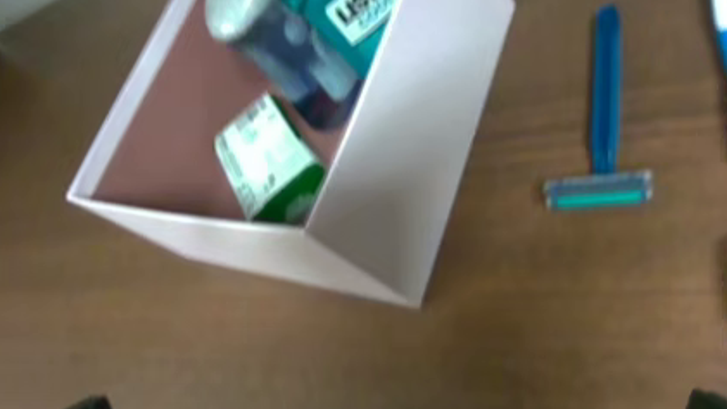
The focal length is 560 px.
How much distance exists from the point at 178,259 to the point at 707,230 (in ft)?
1.066

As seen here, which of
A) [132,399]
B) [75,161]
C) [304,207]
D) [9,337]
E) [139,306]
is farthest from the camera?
[75,161]

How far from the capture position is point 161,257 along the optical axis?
412 mm

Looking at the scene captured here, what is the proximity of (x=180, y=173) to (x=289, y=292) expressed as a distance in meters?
0.117

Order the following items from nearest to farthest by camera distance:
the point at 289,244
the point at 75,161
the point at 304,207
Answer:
1. the point at 289,244
2. the point at 304,207
3. the point at 75,161

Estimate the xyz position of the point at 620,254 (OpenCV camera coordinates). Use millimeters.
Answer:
(109, 21, 232)

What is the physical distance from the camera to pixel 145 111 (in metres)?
0.359

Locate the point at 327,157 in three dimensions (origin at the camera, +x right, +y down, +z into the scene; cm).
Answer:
(-2.3, -3.0, 36.3)

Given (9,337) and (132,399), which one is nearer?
(132,399)

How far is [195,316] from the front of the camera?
14.29 inches

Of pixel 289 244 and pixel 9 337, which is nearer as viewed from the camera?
pixel 289 244

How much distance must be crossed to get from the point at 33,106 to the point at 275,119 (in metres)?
0.486

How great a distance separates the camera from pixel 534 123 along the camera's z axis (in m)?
0.286

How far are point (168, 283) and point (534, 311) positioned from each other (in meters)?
0.260

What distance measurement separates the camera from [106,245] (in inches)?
18.18

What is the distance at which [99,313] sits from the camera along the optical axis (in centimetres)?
42.5

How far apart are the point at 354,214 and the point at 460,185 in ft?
0.289

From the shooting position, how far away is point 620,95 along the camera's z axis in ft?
0.871

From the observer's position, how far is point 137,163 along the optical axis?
0.356 metres

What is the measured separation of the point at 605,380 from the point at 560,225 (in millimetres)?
72

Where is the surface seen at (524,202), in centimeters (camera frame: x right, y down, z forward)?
(7.8, -0.1, 26.9)

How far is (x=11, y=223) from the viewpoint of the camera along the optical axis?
0.584m

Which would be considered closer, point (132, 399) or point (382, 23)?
point (382, 23)
